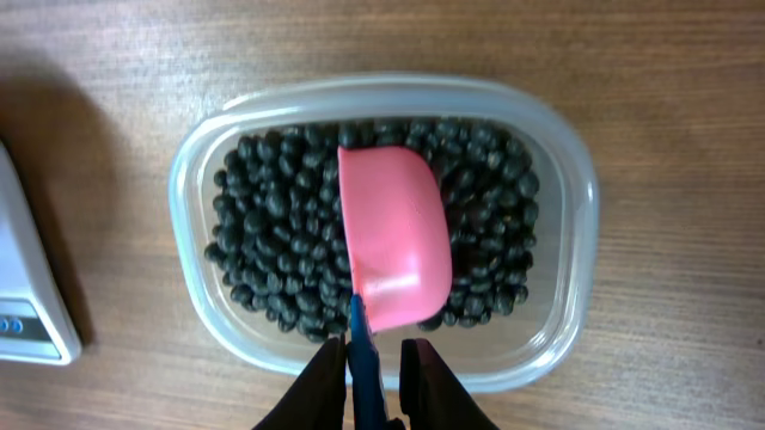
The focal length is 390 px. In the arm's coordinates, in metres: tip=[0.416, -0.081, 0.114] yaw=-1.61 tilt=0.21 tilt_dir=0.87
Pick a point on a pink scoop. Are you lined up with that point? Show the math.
Pink scoop: pixel (395, 220)
Spot straight below the gripper: (398, 283)
Error right in the image ~ -0.003 m
Error up in the image ~ 0.019 m
Image right, in the arm's axes = (cos(yaw), sin(yaw)) = (cos(-1.61), sin(-1.61)) = (-0.039, -0.999)
Image up, in the arm's axes = (-sin(yaw), cos(yaw)) = (0.999, -0.039)
Move = error right * image right + error up * image up = -0.003 * (-0.039, -0.999) + 0.019 * (0.999, -0.039) = (0.019, 0.002) m
New position = tip + move = (0.416, -0.081) + (0.019, 0.002) = (0.435, -0.079) m
Length of the move = sqrt(0.019**2 + 0.002**2) = 0.019 m
Lined up (within 0.02 m)? 0.019 < 0.02, so yes
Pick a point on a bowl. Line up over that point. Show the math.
Bowl: pixel (503, 354)
Spot straight below the gripper: (398, 283)
Error right in the image ~ 0.041 m
Error up in the image ~ -0.037 m
Image right, in the arm's axes = (cos(yaw), sin(yaw)) = (cos(-1.61), sin(-1.61)) = (-0.039, -0.999)
Image up, in the arm's axes = (-sin(yaw), cos(yaw)) = (0.999, -0.039)
Move = error right * image right + error up * image up = 0.041 * (-0.039, -0.999) + (-0.037) * (0.999, -0.039) = (-0.039, -0.040) m
New position = tip + move = (0.416, -0.081) + (-0.039, -0.040) = (0.377, -0.121) m
Length of the move = sqrt((-0.039)**2 + (-0.040)**2) = 0.056 m
Lined up to begin with (within 0.02 m)? 0.056 >= 0.02, so no
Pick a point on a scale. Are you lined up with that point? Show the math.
Scale: pixel (38, 335)
Spot straight below the gripper: (398, 283)
Error right in the image ~ -0.272 m
Error up in the image ~ -0.107 m
Image right, in the arm's axes = (cos(yaw), sin(yaw)) = (cos(-1.61), sin(-1.61)) = (-0.039, -0.999)
Image up, in the arm's axes = (-sin(yaw), cos(yaw)) = (0.999, -0.039)
Move = error right * image right + error up * image up = -0.272 * (-0.039, -0.999) + (-0.107) * (0.999, -0.039) = (-0.096, 0.276) m
New position = tip + move = (0.416, -0.081) + (-0.096, 0.276) = (0.320, 0.195) m
Length of the move = sqrt((-0.096)**2 + 0.276**2) = 0.292 m
Lined up (within 0.02 m)? 0.292 >= 0.02, so no
